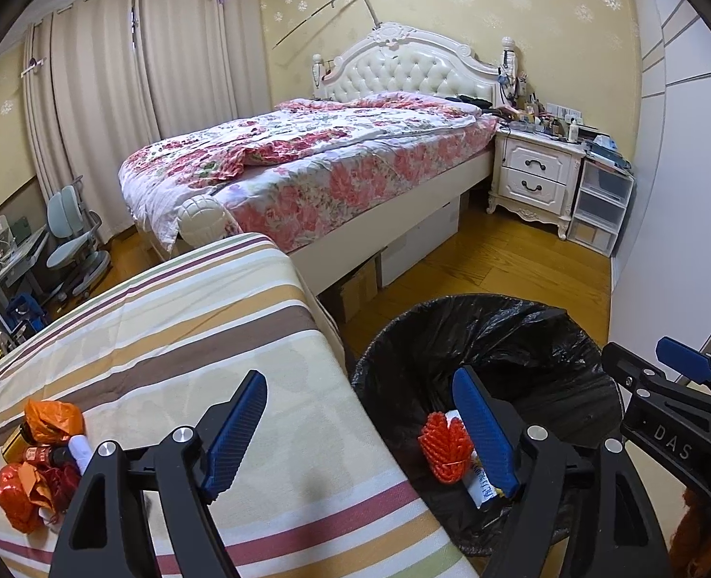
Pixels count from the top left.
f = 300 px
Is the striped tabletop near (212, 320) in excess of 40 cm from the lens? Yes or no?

no

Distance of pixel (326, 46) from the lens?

About 212.9 cm.

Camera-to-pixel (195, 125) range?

That's 218.9 cm.

